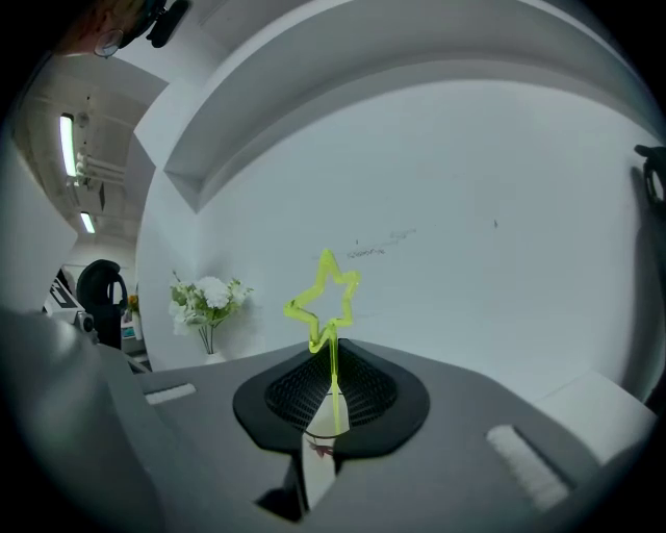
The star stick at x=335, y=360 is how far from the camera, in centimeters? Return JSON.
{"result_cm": 10}

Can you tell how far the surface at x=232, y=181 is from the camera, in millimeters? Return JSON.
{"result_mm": 365}

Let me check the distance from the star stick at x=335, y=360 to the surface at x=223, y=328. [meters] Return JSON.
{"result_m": 0.41}

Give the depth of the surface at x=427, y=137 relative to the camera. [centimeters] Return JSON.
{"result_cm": 17}

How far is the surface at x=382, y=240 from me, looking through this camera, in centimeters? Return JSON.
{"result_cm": 20}

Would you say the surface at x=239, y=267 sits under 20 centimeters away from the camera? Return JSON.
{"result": false}

